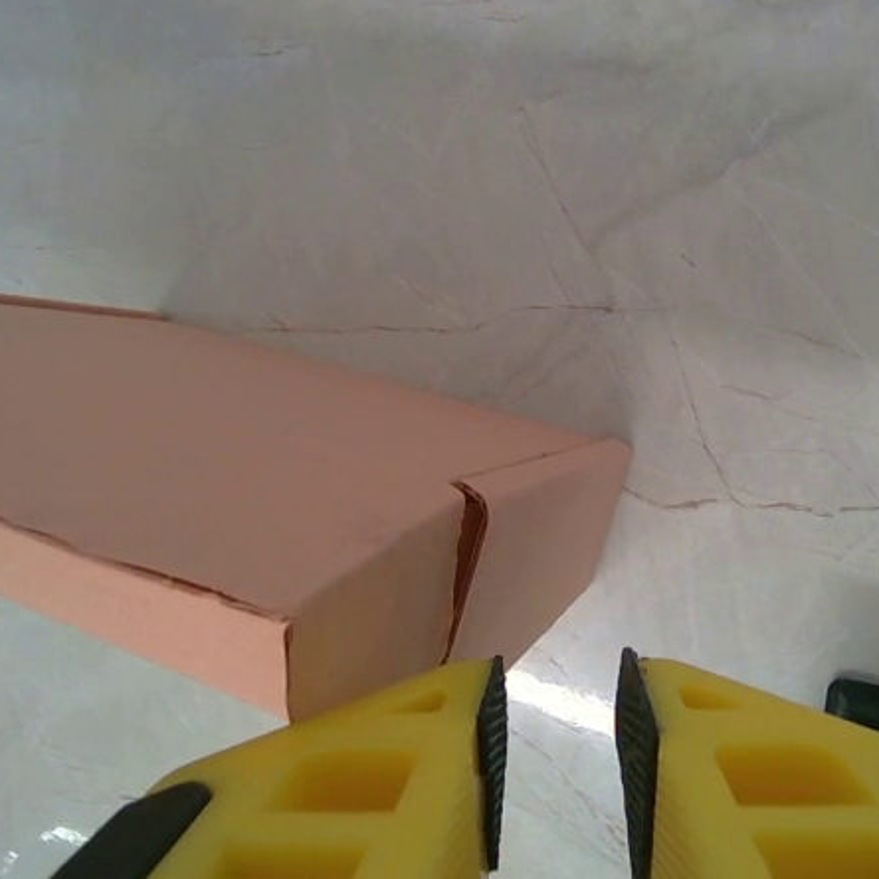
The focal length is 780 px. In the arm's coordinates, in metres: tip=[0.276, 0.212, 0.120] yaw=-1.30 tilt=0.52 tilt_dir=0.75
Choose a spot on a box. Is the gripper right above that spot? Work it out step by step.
Box: at (220, 482)
Where the gripper would land: (669, 542)
Error right in the picture ≈ -0.039 m
Error up in the picture ≈ 0.026 m
Picture right, in the arm's axes = (cos(yaw), sin(yaw)) = (cos(-1.30), sin(-1.30)) = (0.267, -0.964)
Picture up, in the arm's axes = (-sin(yaw), cos(yaw)) = (0.964, 0.267)
Move = error right × picture right + error up × picture up = -0.039 × (0.267, -0.964) + 0.026 × (0.964, 0.267) = (0.015, 0.045) m
New position = tip + move = (0.276, 0.212) + (0.015, 0.045) = (0.291, 0.257) m
Length of the move = √(0.015² + 0.045²) = 0.047 m
Lined up (within 0.02 m)? 0.047 ≥ 0.02, so no
